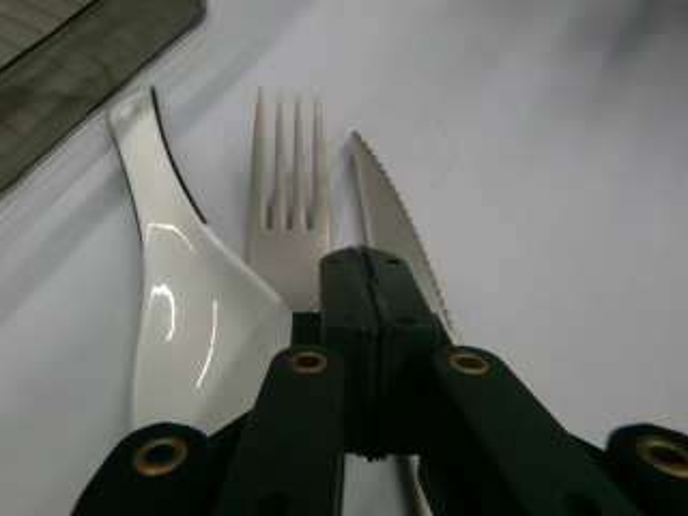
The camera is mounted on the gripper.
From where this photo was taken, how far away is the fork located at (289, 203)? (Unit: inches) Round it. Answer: 6 in
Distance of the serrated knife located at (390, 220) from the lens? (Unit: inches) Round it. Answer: 6 in
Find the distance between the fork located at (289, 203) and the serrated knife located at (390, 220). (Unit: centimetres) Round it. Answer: 3 cm
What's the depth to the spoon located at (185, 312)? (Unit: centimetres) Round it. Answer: 13 cm
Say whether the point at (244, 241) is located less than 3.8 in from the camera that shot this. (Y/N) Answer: N
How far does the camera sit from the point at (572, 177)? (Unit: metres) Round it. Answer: 0.16 m
